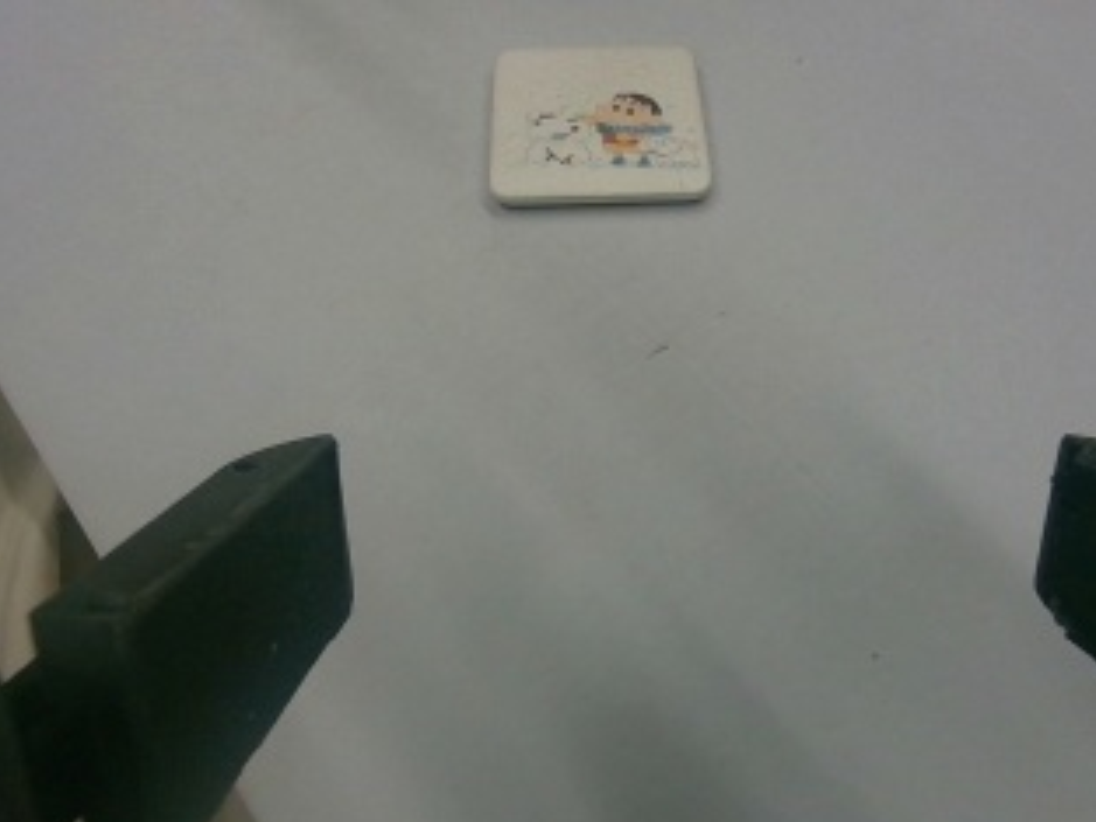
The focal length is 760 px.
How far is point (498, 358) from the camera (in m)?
0.178
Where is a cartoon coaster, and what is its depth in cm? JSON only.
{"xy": [597, 113], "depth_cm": 20.8}
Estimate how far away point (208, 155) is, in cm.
20.5
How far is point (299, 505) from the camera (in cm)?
8.3
